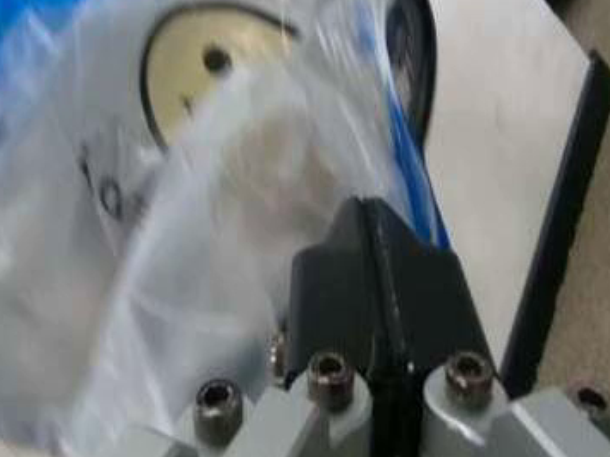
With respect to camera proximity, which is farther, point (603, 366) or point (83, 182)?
point (603, 366)

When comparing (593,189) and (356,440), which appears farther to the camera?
(593,189)

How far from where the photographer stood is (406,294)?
107 millimetres

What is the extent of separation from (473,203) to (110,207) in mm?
484

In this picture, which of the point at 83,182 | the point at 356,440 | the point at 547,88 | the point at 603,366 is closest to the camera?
the point at 356,440

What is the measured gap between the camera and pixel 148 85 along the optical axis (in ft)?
0.98

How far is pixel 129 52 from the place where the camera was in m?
0.30

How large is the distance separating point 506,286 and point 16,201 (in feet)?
1.84

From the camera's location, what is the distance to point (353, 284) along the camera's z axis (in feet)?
0.36

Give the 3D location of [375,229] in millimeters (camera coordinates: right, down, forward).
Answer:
(16, 0, 126)

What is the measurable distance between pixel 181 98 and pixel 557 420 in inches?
10.15

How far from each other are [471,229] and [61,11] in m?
0.49

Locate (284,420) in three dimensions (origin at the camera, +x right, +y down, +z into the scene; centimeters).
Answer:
(-0.3, 2.0, 7.6)

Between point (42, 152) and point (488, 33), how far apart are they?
593mm

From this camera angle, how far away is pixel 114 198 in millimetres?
280

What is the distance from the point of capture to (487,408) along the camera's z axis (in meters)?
0.09

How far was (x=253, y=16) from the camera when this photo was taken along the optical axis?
31.6cm

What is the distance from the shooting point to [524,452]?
0.236ft

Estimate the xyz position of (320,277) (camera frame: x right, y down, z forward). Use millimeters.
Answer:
(3, 7, 112)

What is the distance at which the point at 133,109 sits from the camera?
0.29 metres

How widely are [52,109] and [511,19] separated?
0.62 meters

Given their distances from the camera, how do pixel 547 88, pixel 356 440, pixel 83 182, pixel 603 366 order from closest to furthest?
pixel 356 440, pixel 83 182, pixel 603 366, pixel 547 88
